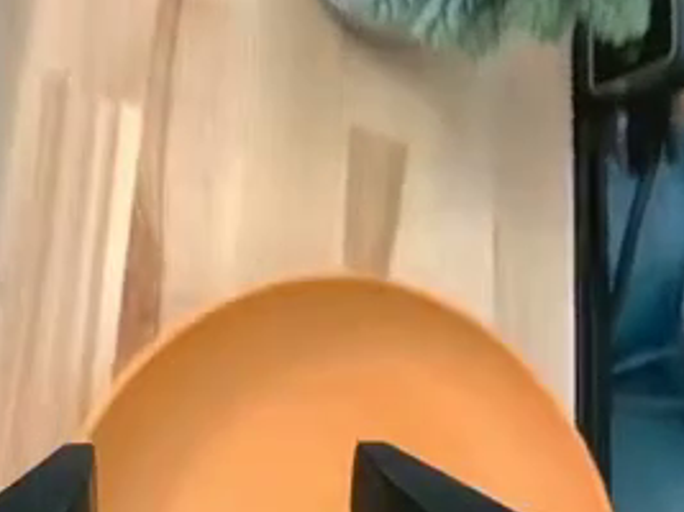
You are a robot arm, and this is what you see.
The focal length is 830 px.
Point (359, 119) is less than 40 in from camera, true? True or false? True
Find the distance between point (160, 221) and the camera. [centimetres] 31.1 cm
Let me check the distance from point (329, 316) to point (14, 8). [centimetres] 16.4 cm
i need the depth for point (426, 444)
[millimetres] 350 mm
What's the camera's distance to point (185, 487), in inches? 11.3 in
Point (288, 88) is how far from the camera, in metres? 0.363 m
